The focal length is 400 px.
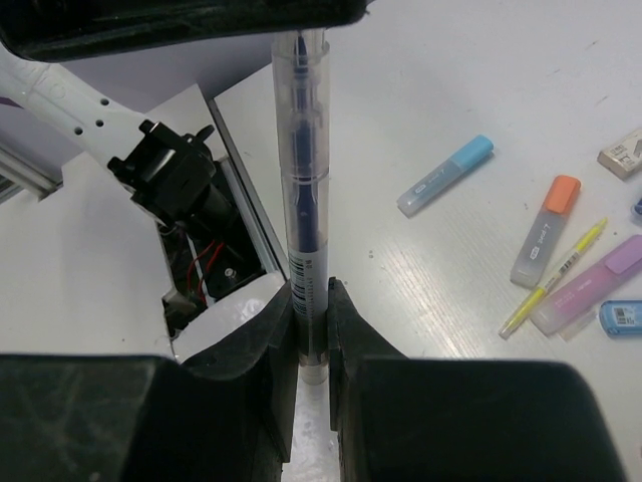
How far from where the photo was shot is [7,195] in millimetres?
688

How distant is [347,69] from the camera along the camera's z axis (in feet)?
1.840

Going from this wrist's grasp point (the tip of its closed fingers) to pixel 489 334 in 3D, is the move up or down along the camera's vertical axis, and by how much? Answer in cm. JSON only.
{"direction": "down", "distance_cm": 6.5}

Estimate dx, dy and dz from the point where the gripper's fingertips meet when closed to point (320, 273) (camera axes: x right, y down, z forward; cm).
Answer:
(0.3, -1.0, -4.7)

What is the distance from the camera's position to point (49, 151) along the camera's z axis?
642 mm

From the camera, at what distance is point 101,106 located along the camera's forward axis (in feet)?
1.180

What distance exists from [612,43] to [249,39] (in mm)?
504

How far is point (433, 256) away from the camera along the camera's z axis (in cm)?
39.1

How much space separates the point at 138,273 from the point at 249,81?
1.102 ft

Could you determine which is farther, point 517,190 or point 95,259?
point 95,259

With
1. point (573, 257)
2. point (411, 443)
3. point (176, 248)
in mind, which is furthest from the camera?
point (176, 248)

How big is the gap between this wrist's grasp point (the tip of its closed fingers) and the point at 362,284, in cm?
25.7

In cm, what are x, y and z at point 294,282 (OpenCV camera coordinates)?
(-0.9, 1.2, 10.6)

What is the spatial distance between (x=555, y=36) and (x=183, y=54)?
526 millimetres

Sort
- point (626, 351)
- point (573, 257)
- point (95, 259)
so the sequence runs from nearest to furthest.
point (626, 351) < point (573, 257) < point (95, 259)

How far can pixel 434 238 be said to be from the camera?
39.9 cm

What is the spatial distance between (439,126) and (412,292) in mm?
208

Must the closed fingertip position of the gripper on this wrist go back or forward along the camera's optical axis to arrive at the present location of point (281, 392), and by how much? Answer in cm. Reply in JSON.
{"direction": "back", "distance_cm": 5.5}

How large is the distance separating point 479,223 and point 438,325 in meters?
0.112

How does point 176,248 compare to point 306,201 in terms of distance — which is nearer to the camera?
point 306,201

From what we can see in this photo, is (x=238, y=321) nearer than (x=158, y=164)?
No

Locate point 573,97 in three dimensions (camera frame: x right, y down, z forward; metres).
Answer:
(0.266, -0.153, 0.425)

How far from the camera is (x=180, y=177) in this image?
37.7cm

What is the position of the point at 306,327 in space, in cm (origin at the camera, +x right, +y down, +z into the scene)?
(-0.7, 2.6, 11.6)

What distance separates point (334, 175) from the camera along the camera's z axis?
0.479m

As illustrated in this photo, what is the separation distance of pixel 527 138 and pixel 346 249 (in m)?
0.228

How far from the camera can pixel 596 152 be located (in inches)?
15.28
